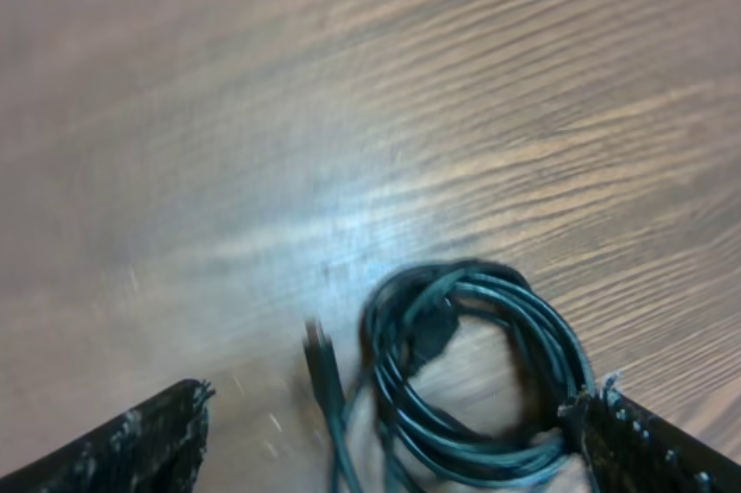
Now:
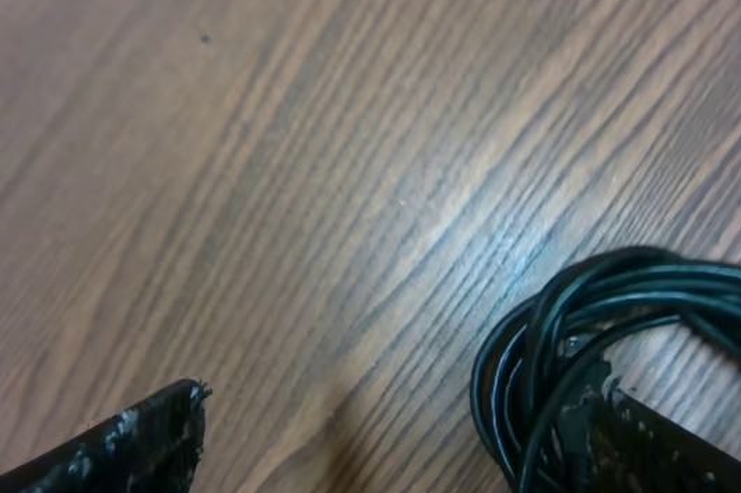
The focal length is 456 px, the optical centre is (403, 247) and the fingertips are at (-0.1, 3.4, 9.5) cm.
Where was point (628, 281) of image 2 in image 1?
[497, 286]
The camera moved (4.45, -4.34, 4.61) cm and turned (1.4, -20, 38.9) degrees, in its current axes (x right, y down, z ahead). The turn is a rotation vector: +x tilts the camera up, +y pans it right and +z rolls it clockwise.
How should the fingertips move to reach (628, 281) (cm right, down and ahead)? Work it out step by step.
Same point in image 1: (497, 286)
Lens distortion: small
Corrected for the turn = (497, 286) rotated by (-1.4, 20, -38.9) degrees = (679, 167)
Shift in y = 167 − 281 = -114 px
Pixels from centre = 167 − 247 = -80 px
Depth = (focal length × move down − pixels from centre × move ahead) / shift = (456 × (-4.34) − (-80) × 4.61) / (-114) = (-1979.04 − (-368.8)) / (-114) = -1610.24 / (-114) = 14.1 cm
Right of the camera = (x − centre x) × depth / focal length = (628 − 403) × 14.1 / 456 = 7.0 cm
Down from the camera = (y − centre y) × depth / focal length = (281 − 247) × 14.1 / 456 = 1.1 cm
Offset = (right, down, depth) − fingertips = (7.0, 1.1, 14.1) − (-0.1, 3.4, 9.5) = (7.1, -2.3, 4.6) cm
If I closed now, would that point be between the fingertips? no
